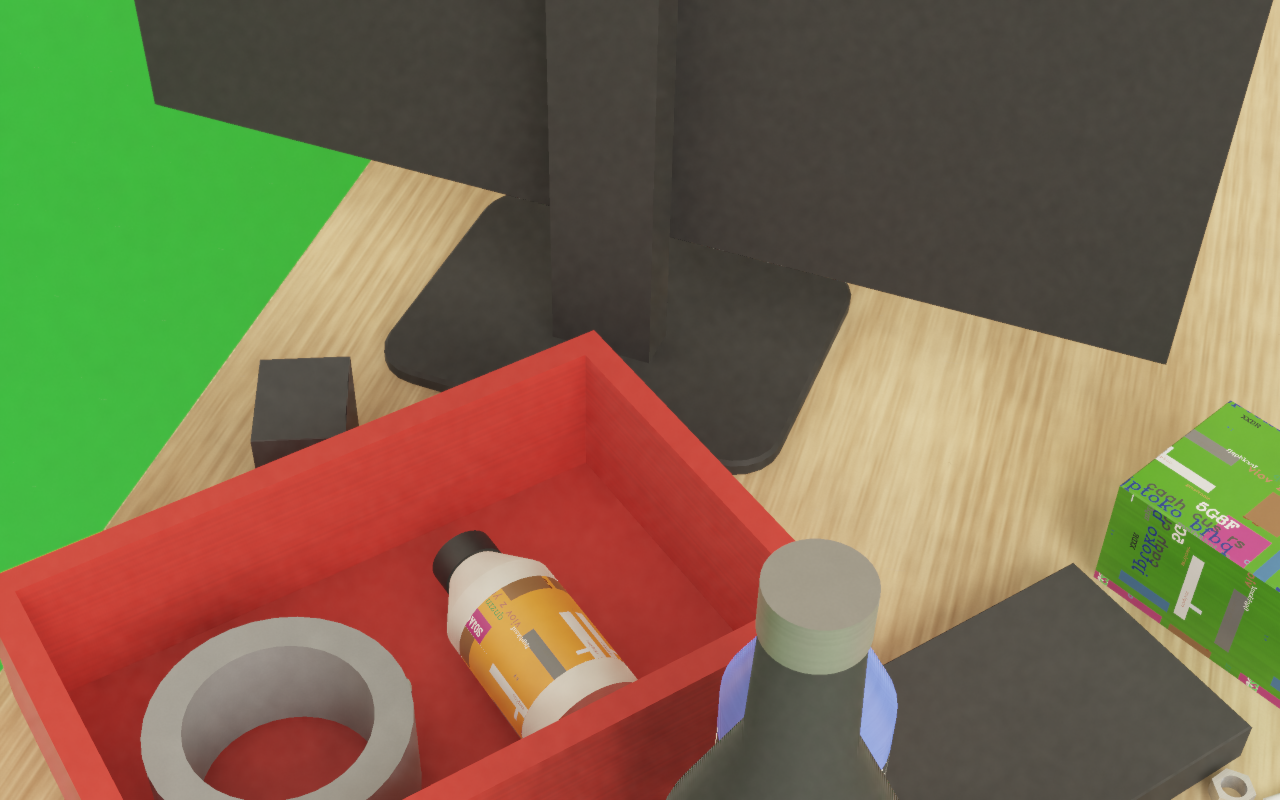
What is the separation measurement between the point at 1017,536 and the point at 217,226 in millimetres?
1729

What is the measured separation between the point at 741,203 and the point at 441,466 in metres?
0.197

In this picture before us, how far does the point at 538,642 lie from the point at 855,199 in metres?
0.268

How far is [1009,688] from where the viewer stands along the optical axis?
0.768 m

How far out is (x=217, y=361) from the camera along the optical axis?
2.195 meters

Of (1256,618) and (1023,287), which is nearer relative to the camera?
(1256,618)

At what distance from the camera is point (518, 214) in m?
1.026

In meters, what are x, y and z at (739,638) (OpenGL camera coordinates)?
(0.040, -0.096, -0.717)

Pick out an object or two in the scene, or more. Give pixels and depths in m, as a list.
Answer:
- bottle (523, 634): 0.743 m
- box (1054, 706): 0.761 m

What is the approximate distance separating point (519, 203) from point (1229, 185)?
428mm

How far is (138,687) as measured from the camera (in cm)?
78.4

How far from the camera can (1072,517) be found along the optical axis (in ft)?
2.862

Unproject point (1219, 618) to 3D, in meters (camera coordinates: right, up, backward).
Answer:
(0.257, -0.097, -0.791)

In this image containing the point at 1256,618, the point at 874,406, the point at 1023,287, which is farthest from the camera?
the point at 874,406

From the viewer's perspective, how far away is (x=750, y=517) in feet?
2.513

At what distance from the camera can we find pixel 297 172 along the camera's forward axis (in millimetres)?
2484

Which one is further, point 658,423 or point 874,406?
point 874,406

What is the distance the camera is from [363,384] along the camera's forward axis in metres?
0.934
